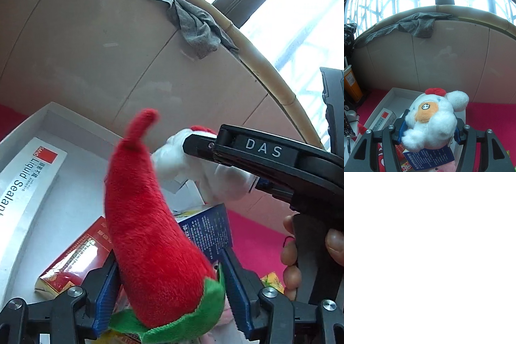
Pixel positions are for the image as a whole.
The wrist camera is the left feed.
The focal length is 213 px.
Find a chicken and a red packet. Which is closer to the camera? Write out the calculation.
Chicken: at (219, 179), depth: about 17.6 cm
Red packet: at (75, 262), depth: about 12.8 cm
Depths: 12.8 < 17.6
Closer to the camera: red packet
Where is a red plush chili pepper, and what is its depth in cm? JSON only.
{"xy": [150, 238], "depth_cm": 9.3}
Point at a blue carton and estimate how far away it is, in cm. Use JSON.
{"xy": [209, 227], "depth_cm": 19.0}
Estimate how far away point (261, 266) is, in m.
0.381
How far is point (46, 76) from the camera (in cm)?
21.8
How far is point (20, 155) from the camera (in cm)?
14.8
